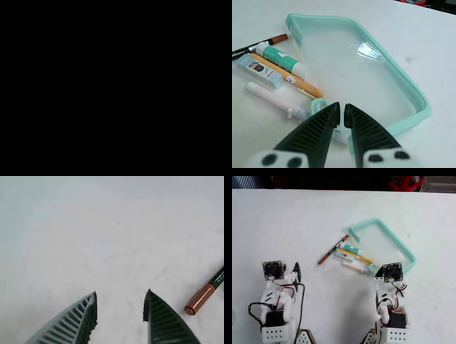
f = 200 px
Is it the case that the point at [34, 209] is closer to the camera than the brown pen located at [218, 279]? Answer yes or no. -> no
depth of the point at [33, 225]
I need it in cm. -> 28.0 cm
From where this photo was taken, how far away is the point at [215, 310]? I need it in cm. -> 21.1 cm
If I drew a straight line from the point at [215, 310] to the brown pen located at [218, 279], how long would it be? I need it in cm. -> 3.3 cm
